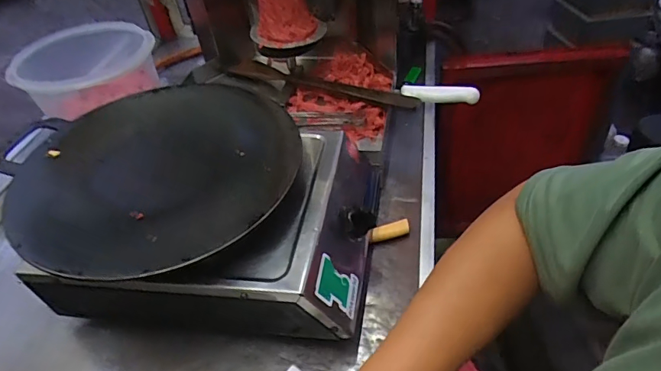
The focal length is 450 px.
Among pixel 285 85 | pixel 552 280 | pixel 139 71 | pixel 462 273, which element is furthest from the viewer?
pixel 285 85

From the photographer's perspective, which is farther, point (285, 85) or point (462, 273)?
point (285, 85)

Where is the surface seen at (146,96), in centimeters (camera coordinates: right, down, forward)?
(-26.2, -12.7, 66.7)

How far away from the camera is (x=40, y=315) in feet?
1.942

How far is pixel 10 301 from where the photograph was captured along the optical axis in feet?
2.004

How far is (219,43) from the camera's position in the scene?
0.934 meters

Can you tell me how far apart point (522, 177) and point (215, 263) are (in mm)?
1669

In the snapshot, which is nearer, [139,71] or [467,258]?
[467,258]

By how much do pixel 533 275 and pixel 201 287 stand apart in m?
0.335

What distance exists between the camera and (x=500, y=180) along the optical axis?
1837 millimetres

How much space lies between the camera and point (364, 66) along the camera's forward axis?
2.929ft

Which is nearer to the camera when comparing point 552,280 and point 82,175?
point 552,280

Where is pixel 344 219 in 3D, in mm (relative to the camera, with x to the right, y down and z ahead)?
(18, 43, 569)

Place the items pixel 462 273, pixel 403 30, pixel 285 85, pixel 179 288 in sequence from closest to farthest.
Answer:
pixel 462 273, pixel 179 288, pixel 285 85, pixel 403 30

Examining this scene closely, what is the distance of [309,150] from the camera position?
1.957ft

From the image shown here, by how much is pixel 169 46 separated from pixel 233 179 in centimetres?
78.5

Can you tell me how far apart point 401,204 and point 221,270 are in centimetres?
30.9

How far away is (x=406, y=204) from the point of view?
691 millimetres

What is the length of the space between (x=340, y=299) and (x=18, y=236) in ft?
1.137

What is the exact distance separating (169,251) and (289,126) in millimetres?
225

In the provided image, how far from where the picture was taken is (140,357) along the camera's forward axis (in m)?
0.554

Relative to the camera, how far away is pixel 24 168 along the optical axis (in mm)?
570

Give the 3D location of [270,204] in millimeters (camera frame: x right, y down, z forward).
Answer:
(-66, 22, 512)
